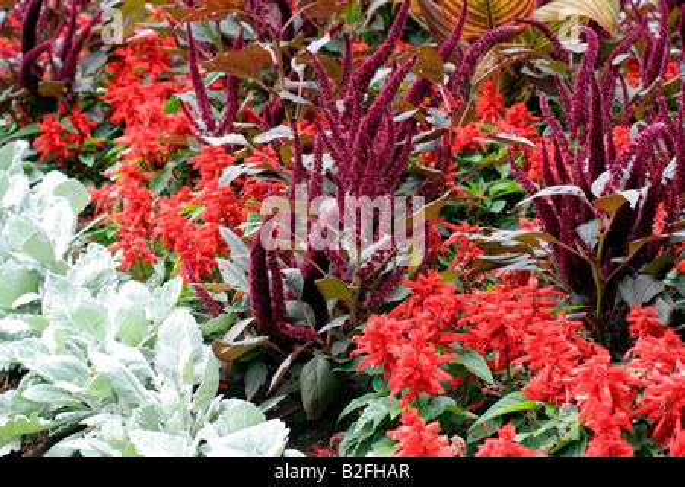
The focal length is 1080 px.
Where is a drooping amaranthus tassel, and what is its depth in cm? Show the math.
Location: (261, 286)
Opposite edges: (265, 218), (265, 335)
Size in pixels = 335 - 218 = 117 px
Real size ≈ 13.0 cm
Distance = focal length · real size / size in pixels = 1080 · 13.0 / 117 = 120.0 cm
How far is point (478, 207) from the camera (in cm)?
157.1
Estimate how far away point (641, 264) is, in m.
1.23
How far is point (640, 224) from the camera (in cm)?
119.5
